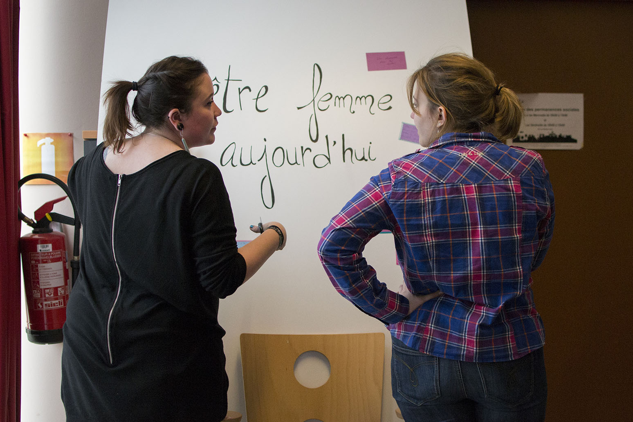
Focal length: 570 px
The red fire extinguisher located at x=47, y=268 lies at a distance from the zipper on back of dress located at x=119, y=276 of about 3 ft.
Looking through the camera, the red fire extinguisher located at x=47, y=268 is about 7 ft away.
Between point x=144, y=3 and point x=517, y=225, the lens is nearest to point x=517, y=225.
